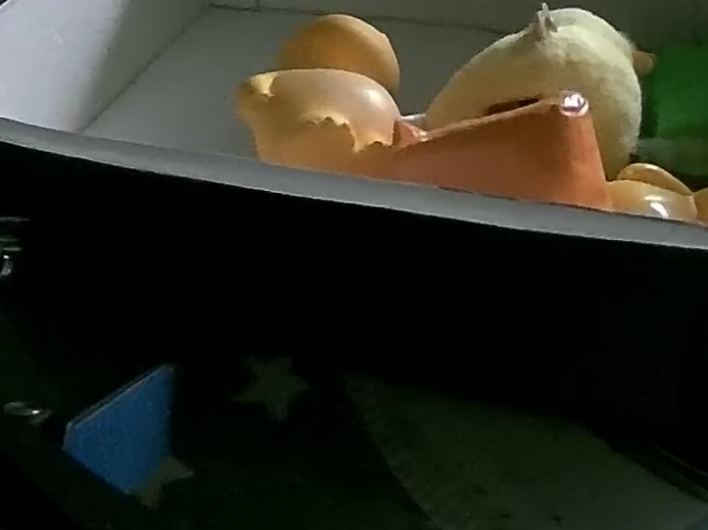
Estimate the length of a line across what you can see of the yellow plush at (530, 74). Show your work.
Real size ≈ 5.3 cm
Opposite edges: (471, 58), (642, 105)
Size in the image = √((642 − 471)² + (105 − 58)²) = 177 px
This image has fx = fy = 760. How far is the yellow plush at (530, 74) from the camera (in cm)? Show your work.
Depth = focal length × real size ÷ size in the image = 760 × 5.3 ÷ 177 = 22.8 cm
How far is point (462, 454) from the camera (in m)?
0.181
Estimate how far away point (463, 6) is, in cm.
32.8
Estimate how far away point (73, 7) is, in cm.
27.7
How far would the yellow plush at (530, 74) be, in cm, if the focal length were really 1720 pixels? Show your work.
Depth = focal length × real size ÷ size in the image = 1720 × 5.3 ÷ 177 = 51.5 cm
